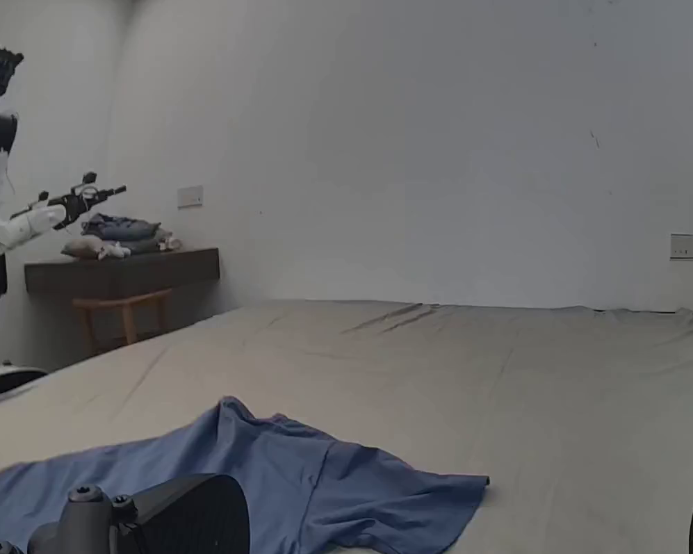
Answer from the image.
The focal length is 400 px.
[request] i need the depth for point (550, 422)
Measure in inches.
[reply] That's 20.5in.
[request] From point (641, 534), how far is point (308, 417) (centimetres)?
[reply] About 51.6cm apart.
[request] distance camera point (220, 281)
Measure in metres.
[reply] Maybe 1.864m.
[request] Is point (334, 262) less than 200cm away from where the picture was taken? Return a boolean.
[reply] true
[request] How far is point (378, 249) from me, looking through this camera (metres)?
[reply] That's 1.536m.
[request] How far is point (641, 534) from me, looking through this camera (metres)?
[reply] Close to 0.255m.
